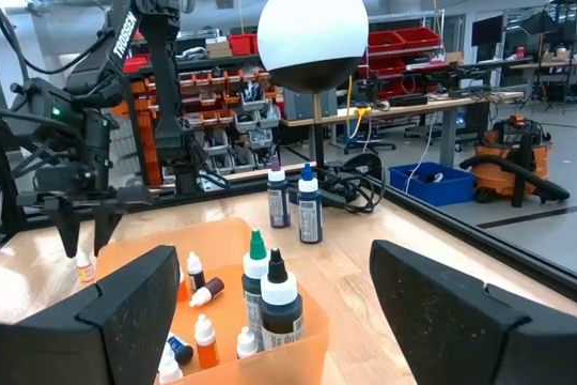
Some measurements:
> What's the image-vertical offset of the green-tipped bottle at (256,258) from the gripper's line in the wrist camera, in inches? Return JSON. Count up as positive.
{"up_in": -3.5}
> What distance along the pointing axis separates the jaws from the blue bottle at (309,191), in inches? Return JSON.
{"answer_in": 14.4}
> how much sideways and how much vertical for the gripper to target the white cap at (204,333)
[inches] Return JSON. Count right and up as positive.
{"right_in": -1.7, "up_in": -6.3}
